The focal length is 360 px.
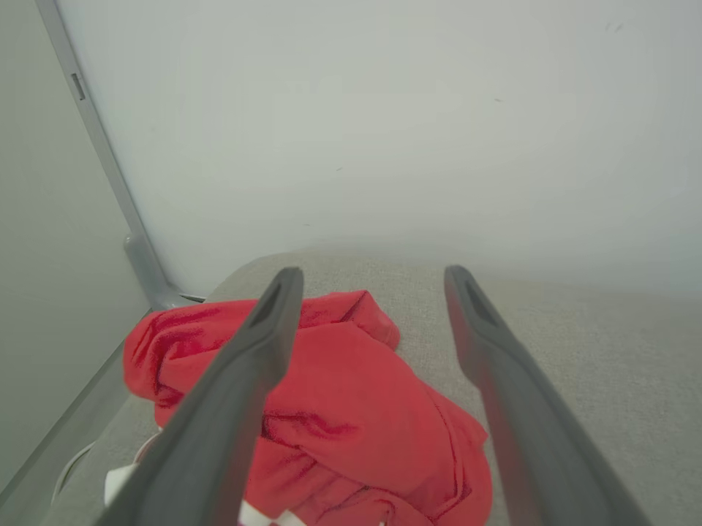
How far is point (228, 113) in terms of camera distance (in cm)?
54.5

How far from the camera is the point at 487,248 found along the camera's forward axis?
0.556 metres

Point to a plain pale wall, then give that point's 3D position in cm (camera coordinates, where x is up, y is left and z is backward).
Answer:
(491, 124), at (17.9, -18.0, -43.8)

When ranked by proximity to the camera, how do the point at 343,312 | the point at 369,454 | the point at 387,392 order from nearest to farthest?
1. the point at 369,454
2. the point at 387,392
3. the point at 343,312

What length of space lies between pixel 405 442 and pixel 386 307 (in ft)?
0.532

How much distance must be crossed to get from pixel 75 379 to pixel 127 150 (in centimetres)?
40.3

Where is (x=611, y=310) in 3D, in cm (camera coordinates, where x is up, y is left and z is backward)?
(-5.0, -26.8, -34.1)

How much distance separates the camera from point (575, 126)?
0.407 meters

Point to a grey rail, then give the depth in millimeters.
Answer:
(56, 438), 617 millimeters

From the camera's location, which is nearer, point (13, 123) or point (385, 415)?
point (385, 415)

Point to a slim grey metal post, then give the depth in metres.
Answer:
[104, 156], 0.613 metres

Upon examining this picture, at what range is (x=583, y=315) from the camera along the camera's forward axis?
1.107 ft

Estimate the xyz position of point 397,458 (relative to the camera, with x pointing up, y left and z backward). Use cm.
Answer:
(-11.0, -2.6, -20.0)

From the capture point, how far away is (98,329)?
2.200 feet

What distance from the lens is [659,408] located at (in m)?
0.254

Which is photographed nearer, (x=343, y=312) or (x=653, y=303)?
(x=343, y=312)

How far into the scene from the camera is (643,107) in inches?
14.61

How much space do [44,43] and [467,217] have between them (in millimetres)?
633

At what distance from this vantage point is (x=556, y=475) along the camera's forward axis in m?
0.050

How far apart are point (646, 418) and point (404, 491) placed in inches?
8.03
